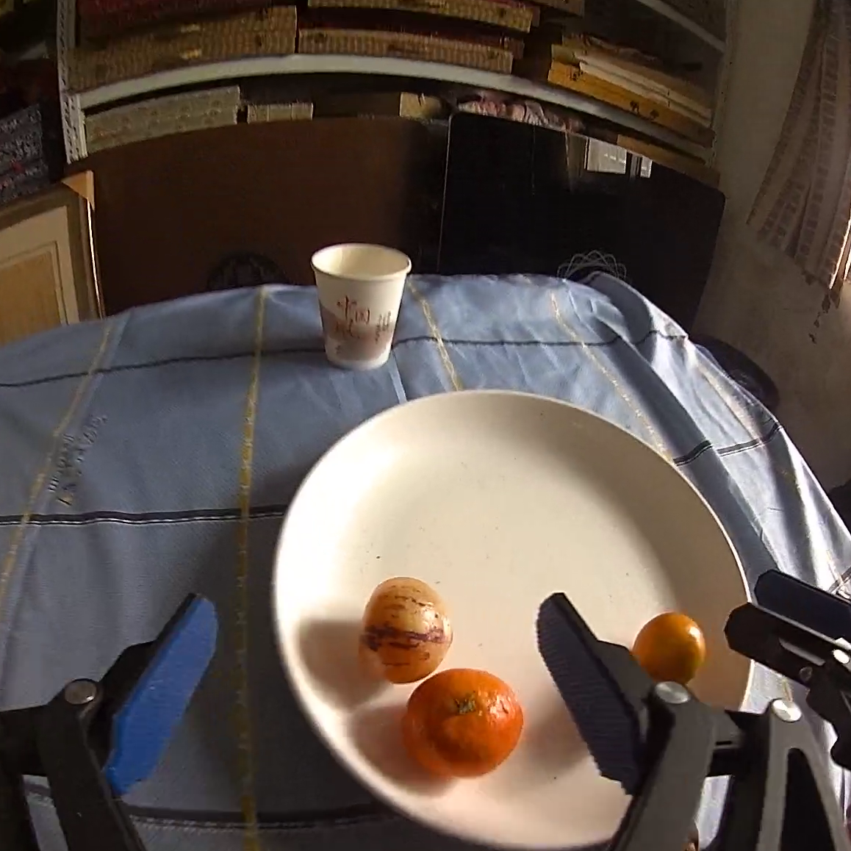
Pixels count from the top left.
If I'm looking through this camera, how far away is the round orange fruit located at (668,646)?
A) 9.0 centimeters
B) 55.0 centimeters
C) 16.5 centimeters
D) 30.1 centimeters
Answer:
C
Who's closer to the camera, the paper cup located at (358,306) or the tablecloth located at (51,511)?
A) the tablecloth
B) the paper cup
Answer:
A
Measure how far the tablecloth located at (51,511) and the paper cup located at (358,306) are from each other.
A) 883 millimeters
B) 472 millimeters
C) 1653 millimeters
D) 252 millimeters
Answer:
D
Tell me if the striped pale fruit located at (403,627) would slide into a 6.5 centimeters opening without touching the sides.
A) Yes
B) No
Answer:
A
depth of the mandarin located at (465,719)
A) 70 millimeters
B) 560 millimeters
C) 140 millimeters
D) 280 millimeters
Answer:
C
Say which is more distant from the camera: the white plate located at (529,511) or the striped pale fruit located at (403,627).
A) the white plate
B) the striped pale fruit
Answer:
A
